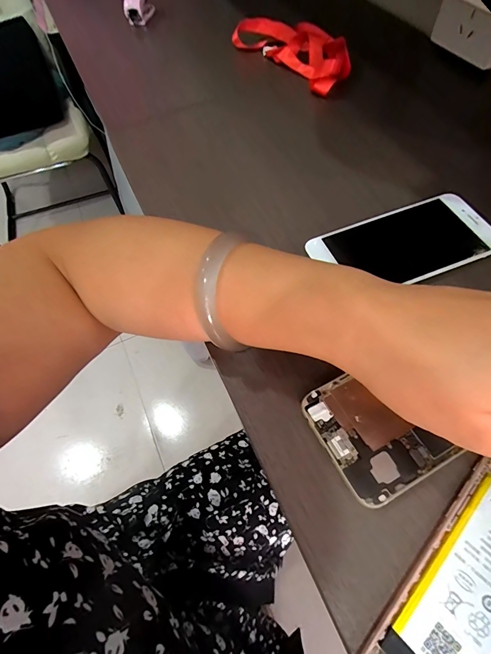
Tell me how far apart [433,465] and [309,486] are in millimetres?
66

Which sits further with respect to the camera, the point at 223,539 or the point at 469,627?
the point at 223,539

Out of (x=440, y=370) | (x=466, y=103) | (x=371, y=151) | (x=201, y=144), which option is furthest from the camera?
(x=201, y=144)

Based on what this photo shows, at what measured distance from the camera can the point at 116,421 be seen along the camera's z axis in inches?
41.78

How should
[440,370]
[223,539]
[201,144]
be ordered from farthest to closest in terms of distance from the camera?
[201,144] > [223,539] > [440,370]

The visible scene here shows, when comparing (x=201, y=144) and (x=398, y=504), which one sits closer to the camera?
(x=398, y=504)

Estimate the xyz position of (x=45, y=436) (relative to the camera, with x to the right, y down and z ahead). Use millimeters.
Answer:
(-620, 339, 1043)

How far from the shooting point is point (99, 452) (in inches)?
39.85

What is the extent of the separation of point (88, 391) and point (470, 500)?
3.696 feet

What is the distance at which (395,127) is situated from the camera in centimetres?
32.9

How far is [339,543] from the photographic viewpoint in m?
0.166

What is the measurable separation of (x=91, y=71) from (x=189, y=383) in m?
0.867

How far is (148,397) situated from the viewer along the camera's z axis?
48.38 inches

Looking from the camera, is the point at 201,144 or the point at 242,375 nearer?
the point at 242,375

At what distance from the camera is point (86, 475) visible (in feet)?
3.204

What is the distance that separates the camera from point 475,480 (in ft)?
0.566

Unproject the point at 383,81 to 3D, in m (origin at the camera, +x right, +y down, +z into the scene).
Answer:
(0.153, -0.272, 0.372)

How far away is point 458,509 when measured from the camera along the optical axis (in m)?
0.167

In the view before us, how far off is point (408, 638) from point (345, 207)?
26.6 cm

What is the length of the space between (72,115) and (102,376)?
86.4 centimetres

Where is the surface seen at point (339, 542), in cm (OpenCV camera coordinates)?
(4.6, 10.6, 16.6)

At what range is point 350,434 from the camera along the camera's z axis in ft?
0.619

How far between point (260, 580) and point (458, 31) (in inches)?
27.62
